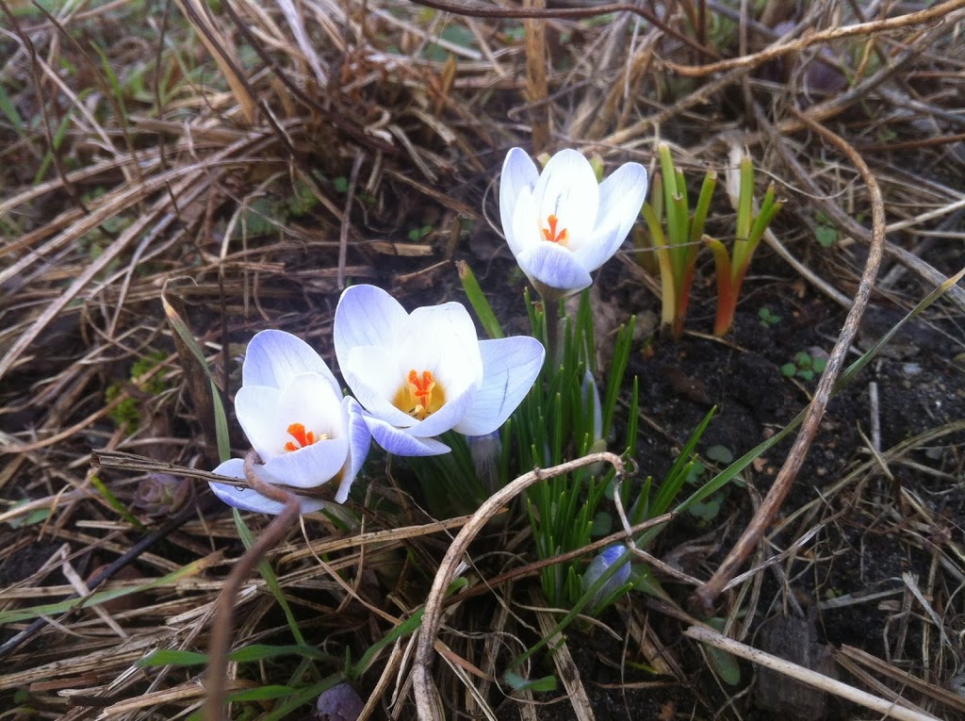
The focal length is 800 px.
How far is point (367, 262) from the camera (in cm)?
34.2
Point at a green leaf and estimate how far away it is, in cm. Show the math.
Location: (269, 577)
Edges: (232, 509), (305, 645)
Span in the image = √((305 - 232)² + (645 - 509)²) = 154 px
True span ≈ 4.3 cm
Distance = focal length × true span / span in the image = 800 × 4.3 / 154 = 22.3 cm
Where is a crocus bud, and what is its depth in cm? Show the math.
Location: (594, 404)
Edges: (587, 370), (601, 449)
Span in the image = √((601 - 587)² + (449 - 370)²) = 80 px
True span ≈ 2.6 cm
Distance = focal length × true span / span in the image = 800 × 2.6 / 80 = 26.0 cm
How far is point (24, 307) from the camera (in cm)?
36.5
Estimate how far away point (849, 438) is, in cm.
29.1
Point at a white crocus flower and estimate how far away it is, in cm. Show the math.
Location: (427, 370)
Edges: (335, 339), (521, 400)
Span in the image = √((521 - 335)² + (400 - 339)²) = 196 px
True span ≈ 5.3 cm
Distance = focal length × true span / span in the image = 800 × 5.3 / 196 = 21.6 cm
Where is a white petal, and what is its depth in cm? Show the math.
Location: (251, 495)
Edges: (208, 483), (319, 510)
Span in the image = √((319 - 208)² + (510 - 483)²) = 114 px
True span ≈ 2.9 cm
Distance = focal length × true span / span in the image = 800 × 2.9 / 114 = 20.4 cm
